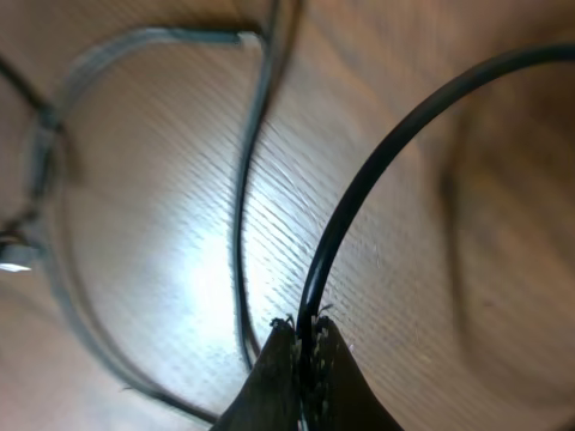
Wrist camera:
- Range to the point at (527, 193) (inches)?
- approx. 5.5in
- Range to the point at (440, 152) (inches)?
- approx. 5.7in
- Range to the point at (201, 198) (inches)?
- approx. 7.0in
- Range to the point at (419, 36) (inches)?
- approx. 5.4in
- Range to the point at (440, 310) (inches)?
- approx. 6.3in
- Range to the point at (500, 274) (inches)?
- approx. 5.9in
